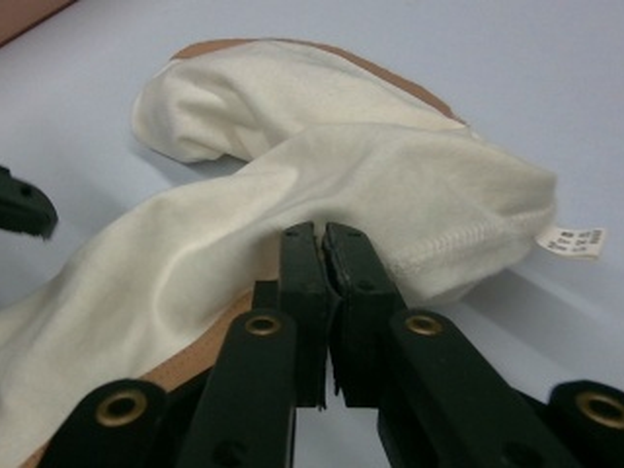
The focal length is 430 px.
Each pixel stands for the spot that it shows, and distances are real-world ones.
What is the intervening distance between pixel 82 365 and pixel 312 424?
2.77 inches

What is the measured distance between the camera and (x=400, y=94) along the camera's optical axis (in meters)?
0.159

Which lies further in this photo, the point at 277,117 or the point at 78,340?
the point at 277,117

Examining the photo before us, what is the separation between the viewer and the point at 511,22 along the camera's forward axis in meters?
0.227

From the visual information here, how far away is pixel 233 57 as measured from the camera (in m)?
0.168

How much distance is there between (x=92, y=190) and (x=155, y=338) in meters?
0.103

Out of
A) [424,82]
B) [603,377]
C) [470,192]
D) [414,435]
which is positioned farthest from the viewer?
[424,82]

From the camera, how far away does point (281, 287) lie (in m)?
0.078

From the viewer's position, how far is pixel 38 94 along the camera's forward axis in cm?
23.4

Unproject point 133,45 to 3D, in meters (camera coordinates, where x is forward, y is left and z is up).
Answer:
(0.251, 0.109, 0.115)

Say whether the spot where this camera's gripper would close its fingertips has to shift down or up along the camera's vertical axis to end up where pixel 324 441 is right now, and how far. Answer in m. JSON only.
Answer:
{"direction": "down", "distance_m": 0.057}

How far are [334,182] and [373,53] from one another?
138 mm

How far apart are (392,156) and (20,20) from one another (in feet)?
0.944

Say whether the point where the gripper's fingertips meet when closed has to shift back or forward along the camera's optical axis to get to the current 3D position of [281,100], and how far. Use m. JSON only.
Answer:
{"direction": "forward", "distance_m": 0.043}

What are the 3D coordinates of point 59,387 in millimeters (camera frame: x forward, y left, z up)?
(110, 69, -42)

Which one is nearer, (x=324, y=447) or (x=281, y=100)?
(x=324, y=447)

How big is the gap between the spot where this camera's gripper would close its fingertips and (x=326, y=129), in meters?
0.039

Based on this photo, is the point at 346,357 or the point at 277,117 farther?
the point at 277,117

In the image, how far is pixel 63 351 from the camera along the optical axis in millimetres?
112

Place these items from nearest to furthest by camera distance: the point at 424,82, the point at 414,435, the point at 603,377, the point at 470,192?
1. the point at 414,435
2. the point at 470,192
3. the point at 603,377
4. the point at 424,82

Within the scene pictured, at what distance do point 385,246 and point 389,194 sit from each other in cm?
1.3

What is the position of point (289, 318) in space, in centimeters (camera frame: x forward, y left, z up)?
(7.3, 0.4, -1.5)

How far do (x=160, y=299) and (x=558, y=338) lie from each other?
0.413 ft

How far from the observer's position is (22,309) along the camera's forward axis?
0.132 metres

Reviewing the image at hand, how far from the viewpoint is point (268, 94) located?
0.519 ft

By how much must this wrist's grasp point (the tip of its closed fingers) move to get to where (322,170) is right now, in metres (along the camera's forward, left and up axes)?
(0.010, -0.002, 0.025)

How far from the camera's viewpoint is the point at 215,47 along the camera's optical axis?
0.666 ft
